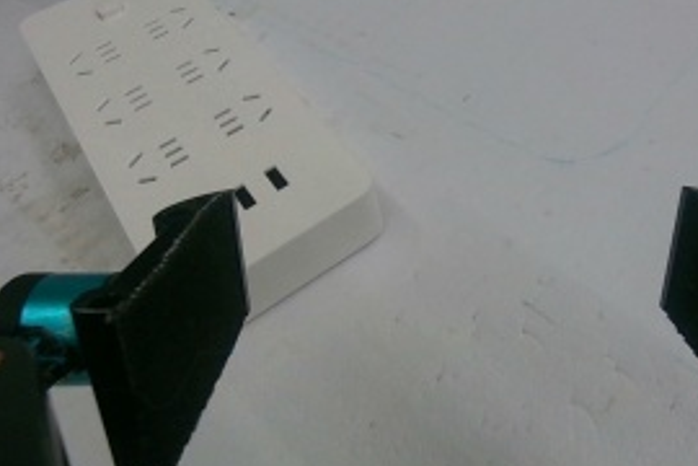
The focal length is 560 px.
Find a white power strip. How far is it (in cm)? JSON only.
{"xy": [192, 122], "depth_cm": 23.5}
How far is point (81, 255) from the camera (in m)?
0.24
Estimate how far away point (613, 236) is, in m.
0.22
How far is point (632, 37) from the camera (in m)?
0.28
